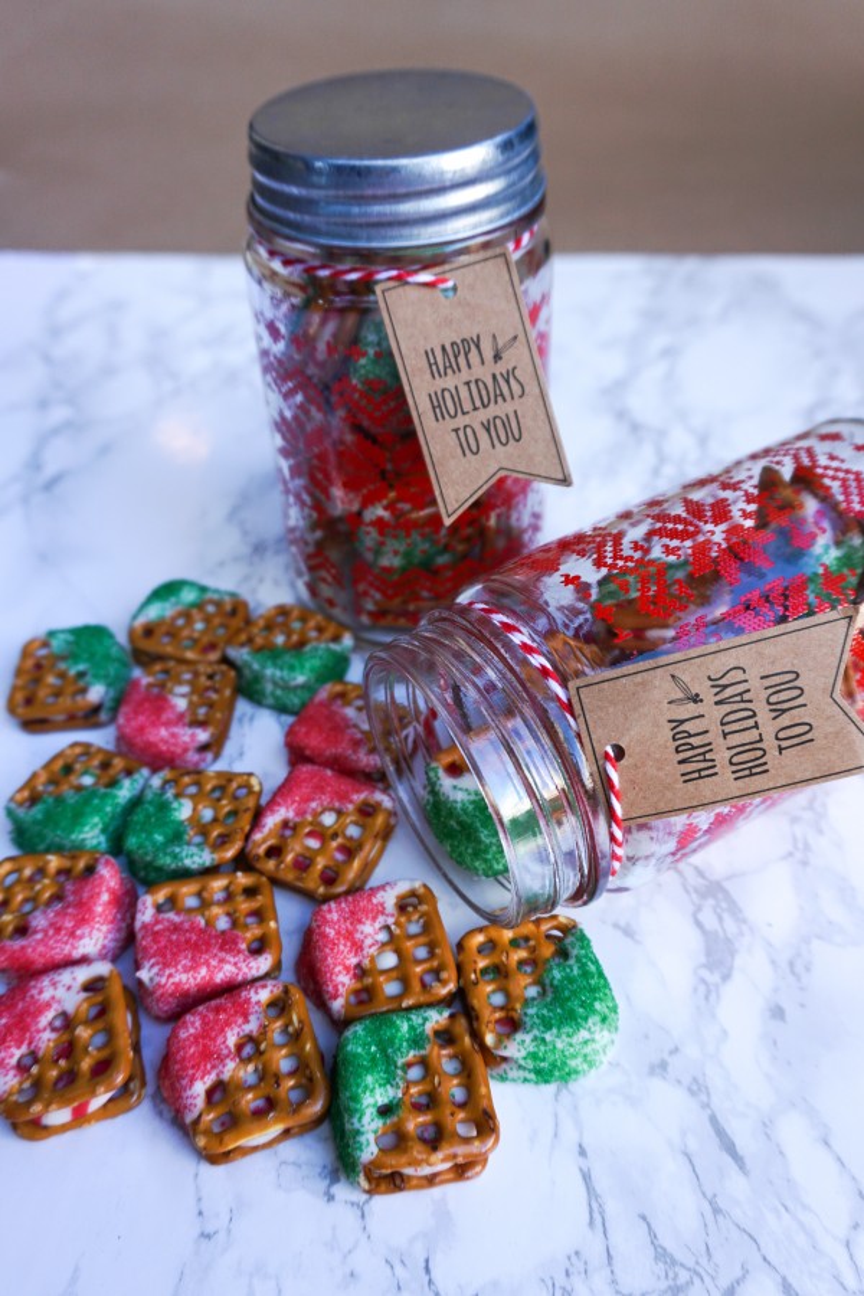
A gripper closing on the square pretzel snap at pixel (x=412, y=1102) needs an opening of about 3.3 cm.
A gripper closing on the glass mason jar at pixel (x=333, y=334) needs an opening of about 6.9 cm.
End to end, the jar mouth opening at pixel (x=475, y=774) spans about 6.8 cm.
